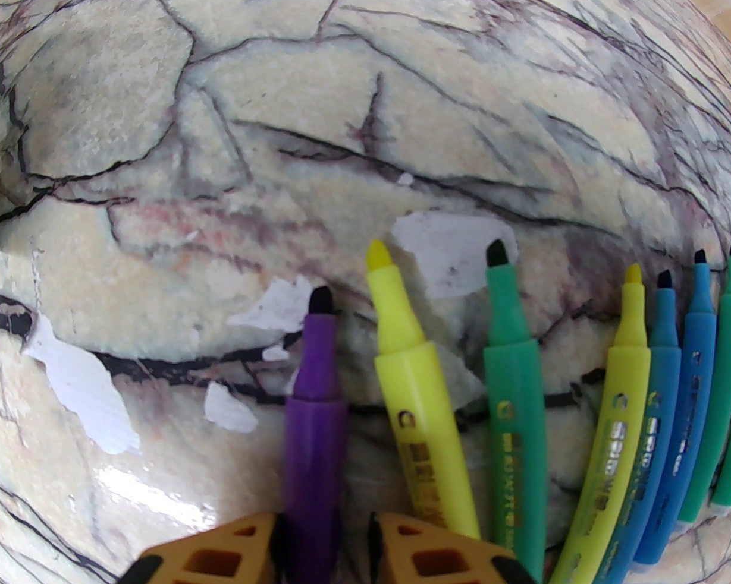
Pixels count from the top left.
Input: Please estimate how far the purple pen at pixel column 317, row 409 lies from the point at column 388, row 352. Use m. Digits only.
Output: 0.020
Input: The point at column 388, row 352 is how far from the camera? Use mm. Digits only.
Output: 90
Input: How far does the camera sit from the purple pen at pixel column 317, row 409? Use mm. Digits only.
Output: 84
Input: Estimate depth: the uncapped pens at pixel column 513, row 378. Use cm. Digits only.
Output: 9.1
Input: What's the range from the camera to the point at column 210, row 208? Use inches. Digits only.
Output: 4.0
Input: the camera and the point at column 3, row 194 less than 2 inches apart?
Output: No.
